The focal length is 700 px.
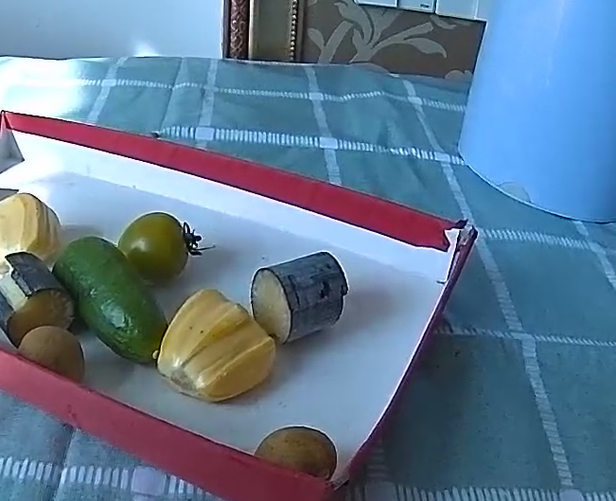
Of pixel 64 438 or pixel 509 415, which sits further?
pixel 509 415

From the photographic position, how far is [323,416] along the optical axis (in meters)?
0.291

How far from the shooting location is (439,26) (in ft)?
2.410

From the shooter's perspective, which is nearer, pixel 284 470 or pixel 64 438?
pixel 284 470

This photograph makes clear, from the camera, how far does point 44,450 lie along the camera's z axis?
25.8 centimetres

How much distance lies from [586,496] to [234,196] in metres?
0.250

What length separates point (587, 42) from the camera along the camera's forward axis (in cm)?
44.3

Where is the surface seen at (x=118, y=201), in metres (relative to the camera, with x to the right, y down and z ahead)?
(-0.112, -0.031, 0.417)

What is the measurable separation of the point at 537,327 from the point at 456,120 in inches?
10.76

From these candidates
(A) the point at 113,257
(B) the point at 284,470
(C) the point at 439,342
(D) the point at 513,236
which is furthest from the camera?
(D) the point at 513,236

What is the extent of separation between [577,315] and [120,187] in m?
0.285

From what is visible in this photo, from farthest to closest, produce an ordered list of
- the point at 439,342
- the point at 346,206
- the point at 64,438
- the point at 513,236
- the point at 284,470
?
the point at 513,236, the point at 346,206, the point at 439,342, the point at 64,438, the point at 284,470

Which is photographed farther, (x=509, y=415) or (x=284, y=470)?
(x=509, y=415)

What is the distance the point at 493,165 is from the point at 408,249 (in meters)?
0.162

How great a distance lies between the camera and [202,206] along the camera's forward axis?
0.418m

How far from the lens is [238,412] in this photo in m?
0.286

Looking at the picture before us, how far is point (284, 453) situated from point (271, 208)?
189 mm

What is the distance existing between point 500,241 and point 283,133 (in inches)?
7.15

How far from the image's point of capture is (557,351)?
35.5cm

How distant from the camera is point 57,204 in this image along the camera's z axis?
40.9cm

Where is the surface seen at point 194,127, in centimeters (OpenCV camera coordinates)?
(-8.1, -9.2, 51.9)

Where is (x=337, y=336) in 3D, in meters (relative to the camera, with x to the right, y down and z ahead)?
(0.014, 0.040, 0.334)

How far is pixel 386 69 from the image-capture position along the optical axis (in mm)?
757
